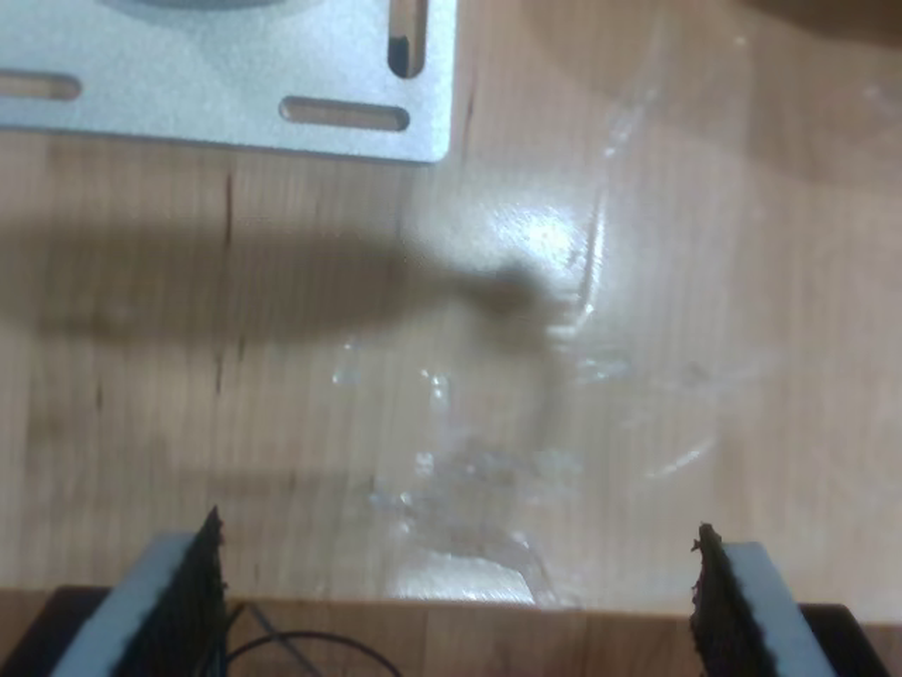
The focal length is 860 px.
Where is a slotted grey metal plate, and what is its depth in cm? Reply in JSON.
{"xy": [205, 71], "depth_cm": 20.7}
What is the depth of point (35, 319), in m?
0.21
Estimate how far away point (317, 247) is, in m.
0.22
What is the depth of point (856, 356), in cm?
24.2
